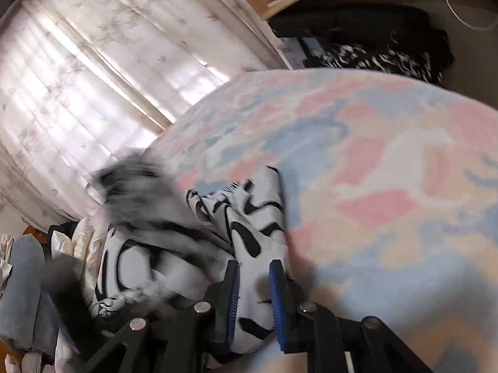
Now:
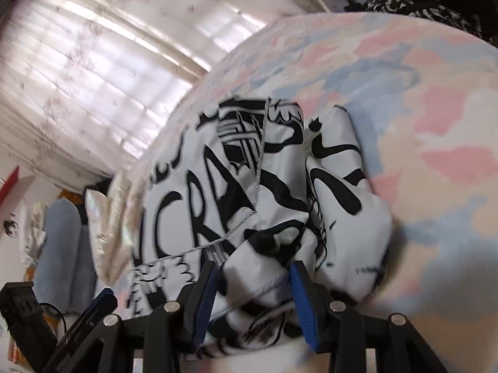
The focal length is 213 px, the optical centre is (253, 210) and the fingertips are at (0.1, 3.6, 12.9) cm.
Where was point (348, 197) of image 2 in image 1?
[253, 243]
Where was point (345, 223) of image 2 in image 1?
[248, 265]
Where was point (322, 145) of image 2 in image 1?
[251, 204]
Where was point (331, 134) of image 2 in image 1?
[259, 194]
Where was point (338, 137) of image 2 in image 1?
[263, 196]
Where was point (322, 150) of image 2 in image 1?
[250, 208]
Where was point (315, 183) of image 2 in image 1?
[232, 233]
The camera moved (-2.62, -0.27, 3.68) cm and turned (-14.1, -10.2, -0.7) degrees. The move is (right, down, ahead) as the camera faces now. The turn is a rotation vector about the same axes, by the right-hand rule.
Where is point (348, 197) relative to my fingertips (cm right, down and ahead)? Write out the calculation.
Same point in image 1: (253, 243)
Lens distortion: too large to triangulate
Depth ≈ 12.5 cm
Right of the camera ≈ 5.9 cm
Down from the camera ≈ -0.8 cm
From the fingertips = (right, down, depth) - fingertips = (5.9, -0.8, 12.5) - (0.1, 3.6, 12.9) = (5.8, -4.4, -0.4) cm
Between the fingers? no
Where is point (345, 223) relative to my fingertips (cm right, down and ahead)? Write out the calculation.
Same point in image 1: (248, 265)
Lens distortion: too large to triangulate
Depth ≈ 12.0 cm
Right of the camera ≈ 5.5 cm
Down from the camera ≈ 0.8 cm
From the fingertips = (right, down, depth) - fingertips = (5.5, 0.8, 12.0) - (0.1, 3.6, 12.9) = (5.4, -2.8, -0.9) cm
Between the fingers? no
